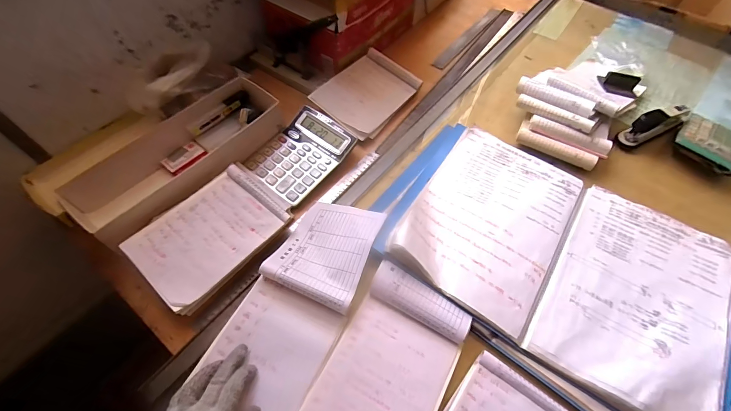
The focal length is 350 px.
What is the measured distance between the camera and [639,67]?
0.723 meters

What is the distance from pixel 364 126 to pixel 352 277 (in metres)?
0.310

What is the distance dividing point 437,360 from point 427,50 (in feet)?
2.259

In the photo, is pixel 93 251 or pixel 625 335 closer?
pixel 625 335

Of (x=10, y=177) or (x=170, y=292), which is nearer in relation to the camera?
(x=170, y=292)

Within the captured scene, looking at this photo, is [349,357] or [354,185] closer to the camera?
[349,357]

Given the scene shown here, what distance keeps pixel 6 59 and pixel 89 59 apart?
0.365ft

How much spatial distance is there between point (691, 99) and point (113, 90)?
1.104 meters

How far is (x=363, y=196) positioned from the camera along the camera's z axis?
591mm

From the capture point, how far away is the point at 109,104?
2.063 ft

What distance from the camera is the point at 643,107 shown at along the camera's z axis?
70.5cm

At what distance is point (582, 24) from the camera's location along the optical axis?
837mm

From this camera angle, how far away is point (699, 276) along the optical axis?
1.614 ft

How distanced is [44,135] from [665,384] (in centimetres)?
95.3

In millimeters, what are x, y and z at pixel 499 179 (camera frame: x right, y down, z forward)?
(219, -42, 570)

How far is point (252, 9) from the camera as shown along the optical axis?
730mm

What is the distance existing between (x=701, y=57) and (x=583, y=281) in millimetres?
668

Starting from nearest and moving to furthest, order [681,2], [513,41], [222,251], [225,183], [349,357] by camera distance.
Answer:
[349,357], [222,251], [225,183], [513,41], [681,2]

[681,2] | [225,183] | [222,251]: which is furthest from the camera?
[681,2]

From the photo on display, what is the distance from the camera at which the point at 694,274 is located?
0.494m

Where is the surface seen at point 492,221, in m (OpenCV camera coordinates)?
(0.192, 0.024, 0.527)

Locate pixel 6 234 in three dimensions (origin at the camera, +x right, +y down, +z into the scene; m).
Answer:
(-0.644, 0.053, 0.624)

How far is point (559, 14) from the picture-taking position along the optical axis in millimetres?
861
